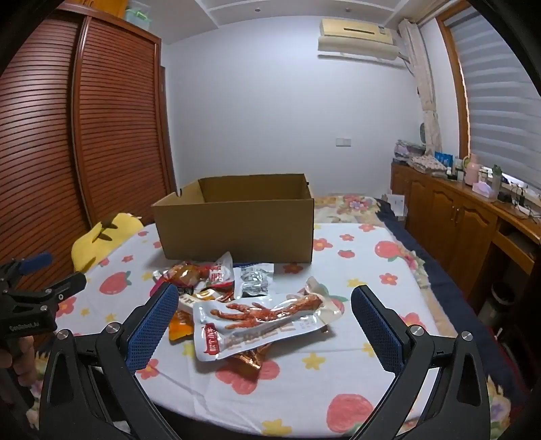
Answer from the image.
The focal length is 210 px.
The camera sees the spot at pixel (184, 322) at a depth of 0.238 m.
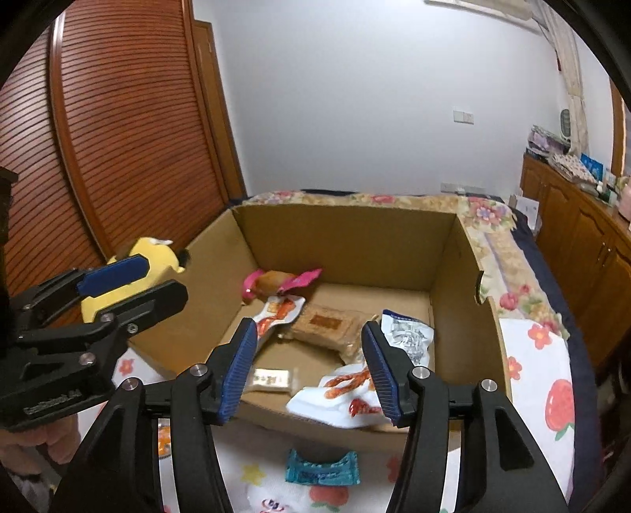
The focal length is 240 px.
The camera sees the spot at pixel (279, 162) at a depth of 2.020 m.
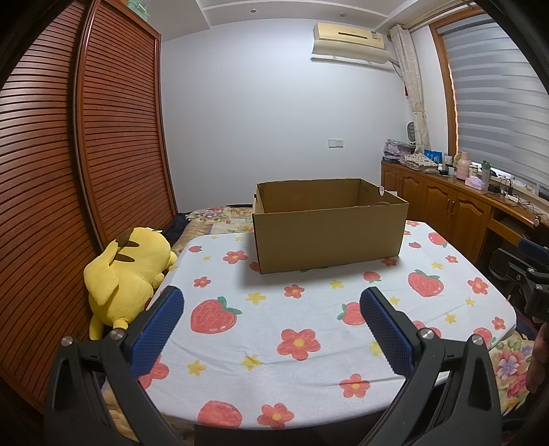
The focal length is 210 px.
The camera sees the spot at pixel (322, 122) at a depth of 1.992 m.
